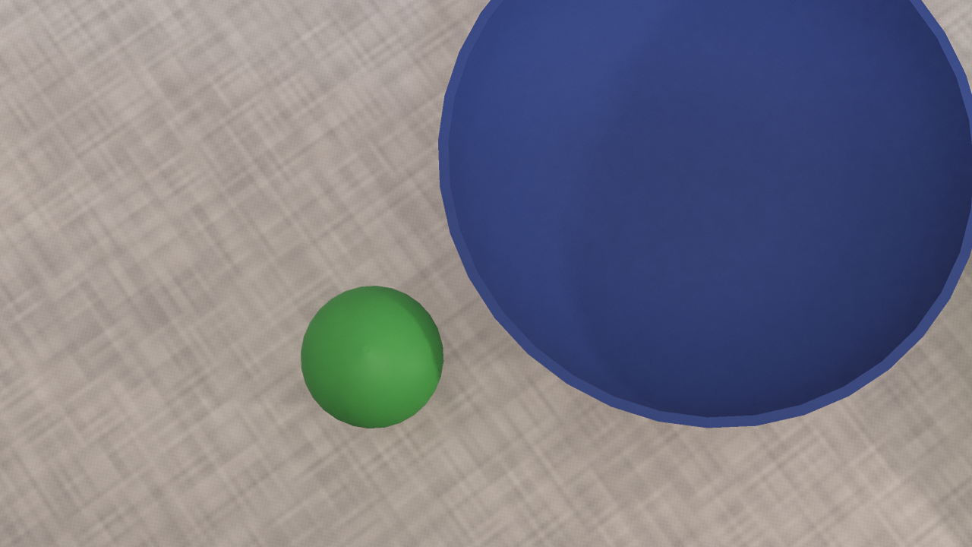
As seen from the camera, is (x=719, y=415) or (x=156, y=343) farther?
(x=156, y=343)

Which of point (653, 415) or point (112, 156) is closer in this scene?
point (653, 415)

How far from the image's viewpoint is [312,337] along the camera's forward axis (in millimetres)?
359

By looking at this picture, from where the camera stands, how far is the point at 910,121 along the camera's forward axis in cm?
38.1

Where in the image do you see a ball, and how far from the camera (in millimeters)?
(372, 357), 350 millimeters

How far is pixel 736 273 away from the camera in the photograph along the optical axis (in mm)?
394

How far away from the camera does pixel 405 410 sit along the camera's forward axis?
0.36 metres

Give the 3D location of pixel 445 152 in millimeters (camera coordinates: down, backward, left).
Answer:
(-35, -358, 12)

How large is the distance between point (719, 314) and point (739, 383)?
2.9cm

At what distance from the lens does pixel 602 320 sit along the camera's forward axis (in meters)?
0.38

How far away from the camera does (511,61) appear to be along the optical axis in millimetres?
384

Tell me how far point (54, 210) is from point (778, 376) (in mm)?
235

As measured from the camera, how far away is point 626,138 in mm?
401

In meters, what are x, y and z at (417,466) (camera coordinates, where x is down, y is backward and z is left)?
(0.060, -0.387, 0.022)

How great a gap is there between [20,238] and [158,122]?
2.27 inches

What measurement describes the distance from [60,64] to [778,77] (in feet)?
0.78

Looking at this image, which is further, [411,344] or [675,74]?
[675,74]

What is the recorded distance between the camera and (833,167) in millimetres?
397
